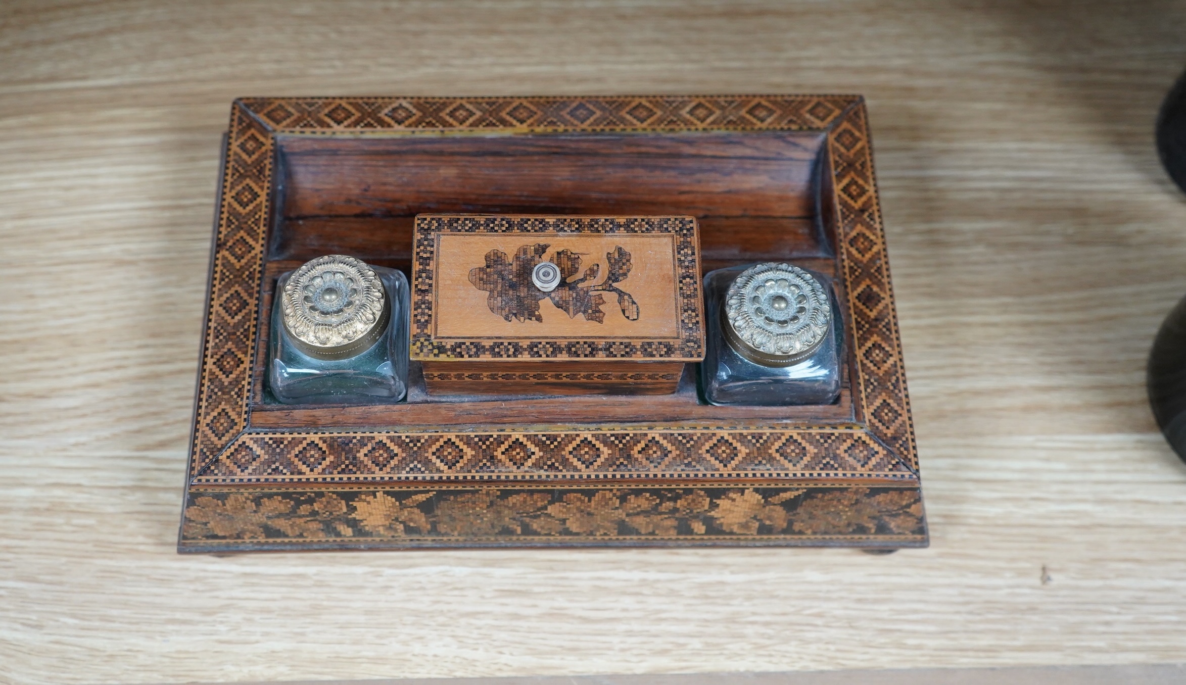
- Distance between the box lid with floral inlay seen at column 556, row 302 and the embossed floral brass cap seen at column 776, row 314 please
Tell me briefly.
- Straight line: 7.7 cm.
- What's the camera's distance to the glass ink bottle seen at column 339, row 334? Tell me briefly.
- Roughly 52.7 cm.
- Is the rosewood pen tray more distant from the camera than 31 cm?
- yes
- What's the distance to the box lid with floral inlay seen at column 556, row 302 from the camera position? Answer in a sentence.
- The box lid with floral inlay seen at column 556, row 302 sits about 53.1 cm away.
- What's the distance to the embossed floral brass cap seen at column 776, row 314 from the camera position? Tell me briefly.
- Somewhere near 53.4 cm.
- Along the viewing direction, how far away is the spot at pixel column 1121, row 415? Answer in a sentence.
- The camera is 62.7 cm from the spot at pixel column 1121, row 415.
